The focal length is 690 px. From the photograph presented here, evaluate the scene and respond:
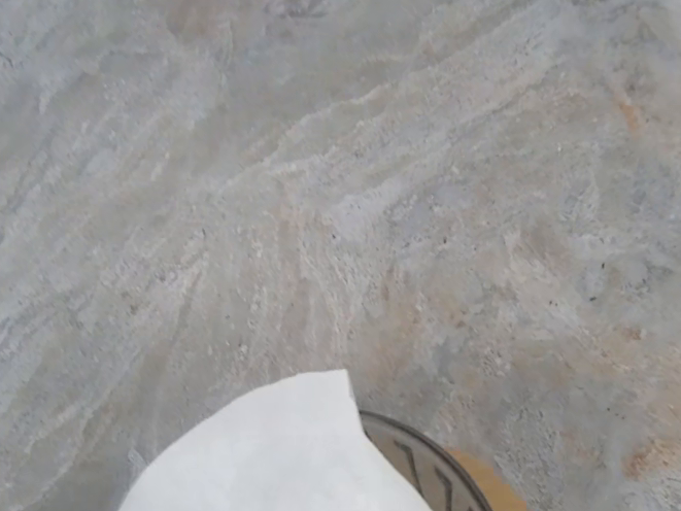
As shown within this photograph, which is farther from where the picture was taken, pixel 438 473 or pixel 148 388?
pixel 148 388

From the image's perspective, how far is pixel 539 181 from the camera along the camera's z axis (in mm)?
394

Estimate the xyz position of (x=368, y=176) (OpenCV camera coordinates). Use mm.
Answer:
(19, -43, 445)

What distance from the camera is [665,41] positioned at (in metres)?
0.40

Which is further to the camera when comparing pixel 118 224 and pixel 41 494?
pixel 118 224

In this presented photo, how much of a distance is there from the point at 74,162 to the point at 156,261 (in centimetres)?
11.9

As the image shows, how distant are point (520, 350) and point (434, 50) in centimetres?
20.2

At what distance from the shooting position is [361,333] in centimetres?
40.2

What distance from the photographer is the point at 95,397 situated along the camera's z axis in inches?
18.14

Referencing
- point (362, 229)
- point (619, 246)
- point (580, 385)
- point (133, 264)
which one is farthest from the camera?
point (133, 264)

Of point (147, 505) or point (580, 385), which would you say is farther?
point (580, 385)

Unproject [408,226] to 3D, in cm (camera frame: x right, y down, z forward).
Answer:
(4.2, -1.4, 41.8)

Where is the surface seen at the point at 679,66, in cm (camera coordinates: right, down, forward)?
(19.3, -10.0, 38.8)

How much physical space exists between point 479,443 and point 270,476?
19.0cm

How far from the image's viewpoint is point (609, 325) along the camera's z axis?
0.34 m

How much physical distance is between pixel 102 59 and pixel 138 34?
0.110 ft

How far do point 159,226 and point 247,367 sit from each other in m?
0.13

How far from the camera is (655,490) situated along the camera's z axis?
30.1cm

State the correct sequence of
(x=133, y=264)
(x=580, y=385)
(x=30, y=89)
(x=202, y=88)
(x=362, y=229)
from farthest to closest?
(x=30, y=89) > (x=202, y=88) > (x=133, y=264) > (x=362, y=229) > (x=580, y=385)

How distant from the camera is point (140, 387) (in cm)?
45.0

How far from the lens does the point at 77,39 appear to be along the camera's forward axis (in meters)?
0.61

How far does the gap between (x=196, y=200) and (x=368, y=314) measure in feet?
0.51

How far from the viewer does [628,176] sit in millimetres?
373
